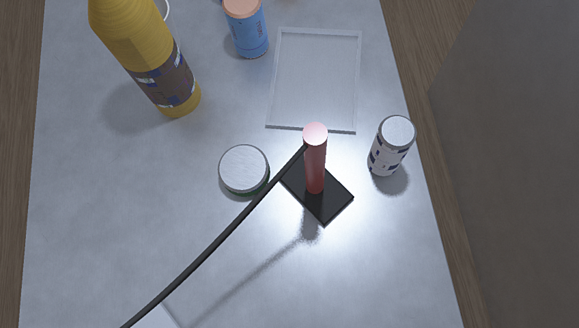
[request] How far does the tray seen at (x=315, y=79) lie from the point of view of this shot (millimetres)?
[reply] About 734 mm.
[request] Report the depth value at the can seen at (x=244, y=170). Measure in millimetres.
[reply] About 652 mm.
[request] Estimate the true distance between the tray seen at (x=315, y=79) and the can seen at (x=244, y=170). Measure in millimetres.
[reply] About 222 mm.
